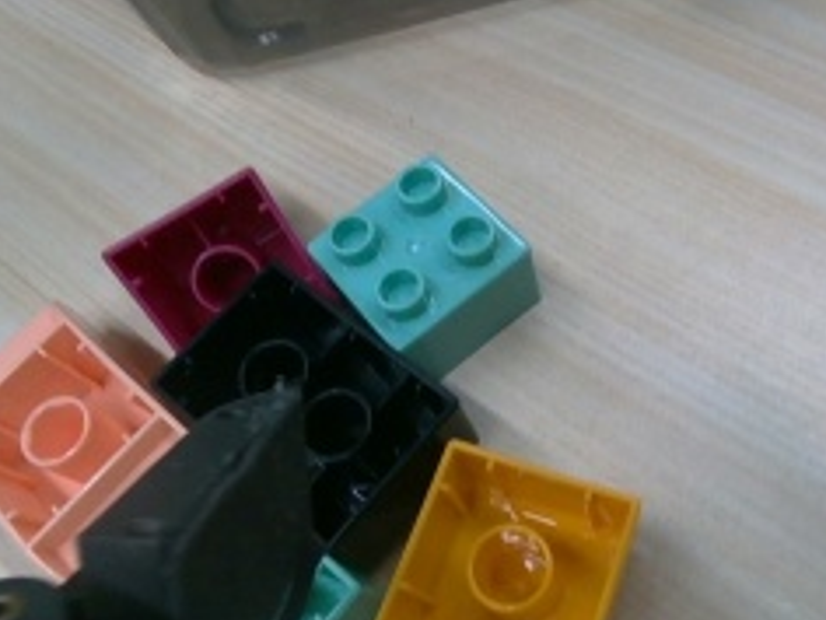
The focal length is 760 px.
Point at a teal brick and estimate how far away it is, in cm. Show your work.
Position in the image: (425, 257)
Endpoints: (374, 196), (492, 336)
Size in pixels = √((492 - 374)² + (336 - 196)²) = 183 px
Physical size ≈ 3.5 cm
Distance = focal length · physical size / size in pixels = 760 · 3.5 / 183 = 14.5 cm
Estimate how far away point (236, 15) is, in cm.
17.5
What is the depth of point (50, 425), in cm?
13.8
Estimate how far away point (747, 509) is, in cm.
13.4
